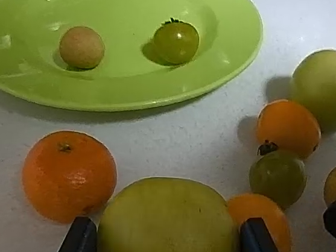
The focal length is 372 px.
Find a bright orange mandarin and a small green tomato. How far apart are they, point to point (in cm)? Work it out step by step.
Bright orange mandarin: pixel (69, 176), depth: about 14.6 cm
Small green tomato: pixel (175, 43), depth: about 23.1 cm
Difference in the image plane: about 8.6 cm
Depth difference = 23.1 - 14.6 = 8.5 cm
Total distance = sqrt(difference in the image plane^2 + depth difference^2) = sqrt(8.6^2 + 8.5^2) = 12.1 cm
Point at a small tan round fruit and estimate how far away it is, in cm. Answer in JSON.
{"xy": [81, 48], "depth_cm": 22.1}
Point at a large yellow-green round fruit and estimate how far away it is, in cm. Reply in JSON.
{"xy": [168, 245], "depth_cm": 10.4}
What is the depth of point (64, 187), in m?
0.145
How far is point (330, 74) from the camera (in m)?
0.196
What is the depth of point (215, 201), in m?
0.118
